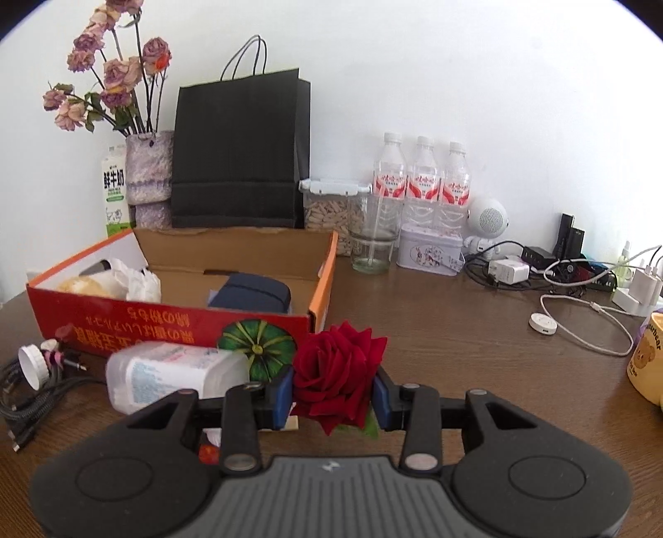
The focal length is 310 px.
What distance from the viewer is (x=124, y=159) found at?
0.515m

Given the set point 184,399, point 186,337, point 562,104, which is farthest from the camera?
point 562,104

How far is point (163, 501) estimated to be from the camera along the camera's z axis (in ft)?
0.130

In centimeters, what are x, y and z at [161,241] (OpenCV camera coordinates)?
(-26.5, -8.9, 41.9)

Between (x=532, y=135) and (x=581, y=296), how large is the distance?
344 millimetres

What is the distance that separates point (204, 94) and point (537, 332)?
66.0 cm

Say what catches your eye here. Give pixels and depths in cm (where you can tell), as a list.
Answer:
- white cap (32,366)
- clear plastic bottle (174,372)
- black paper bag (240,152): 47.5 cm
- glass jar (370,248)

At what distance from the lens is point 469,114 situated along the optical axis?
0.488 meters

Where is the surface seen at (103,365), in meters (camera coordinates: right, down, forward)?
(-0.218, 0.063, 0.228)

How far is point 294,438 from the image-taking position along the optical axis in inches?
7.48

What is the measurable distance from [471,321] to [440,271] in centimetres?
15.8

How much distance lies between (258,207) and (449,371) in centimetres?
41.0

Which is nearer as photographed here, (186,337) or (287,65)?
(186,337)

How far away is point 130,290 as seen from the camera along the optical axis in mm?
272

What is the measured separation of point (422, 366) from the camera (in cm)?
26.8

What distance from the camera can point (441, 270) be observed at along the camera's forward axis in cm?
48.7

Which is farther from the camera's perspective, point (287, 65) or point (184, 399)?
point (287, 65)

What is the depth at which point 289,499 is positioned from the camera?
0.149 feet
